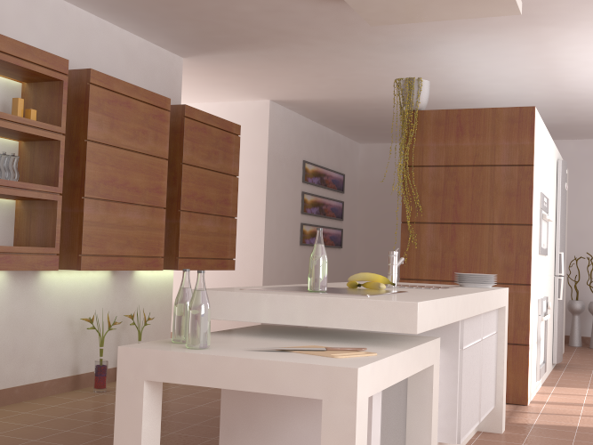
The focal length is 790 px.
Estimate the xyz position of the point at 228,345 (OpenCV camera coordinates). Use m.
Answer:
(-0.21, 0.38, 2.43)

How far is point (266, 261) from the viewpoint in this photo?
26.1 feet

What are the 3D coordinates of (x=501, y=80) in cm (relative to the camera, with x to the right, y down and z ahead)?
(176, -121, 672)

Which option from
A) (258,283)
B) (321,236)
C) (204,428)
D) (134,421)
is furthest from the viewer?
(258,283)

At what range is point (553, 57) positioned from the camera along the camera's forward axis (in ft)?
19.4

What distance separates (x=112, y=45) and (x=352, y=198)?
5.41 meters

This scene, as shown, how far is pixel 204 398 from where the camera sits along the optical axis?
5.07 meters

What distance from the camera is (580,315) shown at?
9.53 meters

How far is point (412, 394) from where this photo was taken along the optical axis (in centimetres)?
288

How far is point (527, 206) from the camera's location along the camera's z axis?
5272 mm

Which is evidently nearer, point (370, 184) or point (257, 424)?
point (257, 424)

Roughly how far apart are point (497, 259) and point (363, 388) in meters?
3.47

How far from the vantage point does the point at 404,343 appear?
270 cm

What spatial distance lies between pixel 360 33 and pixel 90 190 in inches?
85.2

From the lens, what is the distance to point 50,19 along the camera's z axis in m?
4.91

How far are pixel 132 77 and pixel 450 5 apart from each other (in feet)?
8.04

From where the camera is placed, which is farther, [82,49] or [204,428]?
[82,49]

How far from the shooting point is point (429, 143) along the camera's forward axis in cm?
555

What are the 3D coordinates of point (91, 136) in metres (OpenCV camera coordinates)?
(-1.22, -0.51, 4.71)

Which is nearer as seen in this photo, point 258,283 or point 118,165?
point 118,165

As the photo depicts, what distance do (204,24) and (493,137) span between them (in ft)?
6.98

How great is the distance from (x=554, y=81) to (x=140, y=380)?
5.40m

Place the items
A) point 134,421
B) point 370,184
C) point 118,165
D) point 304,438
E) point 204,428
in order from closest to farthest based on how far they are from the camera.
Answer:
point 134,421 < point 304,438 < point 204,428 < point 118,165 < point 370,184
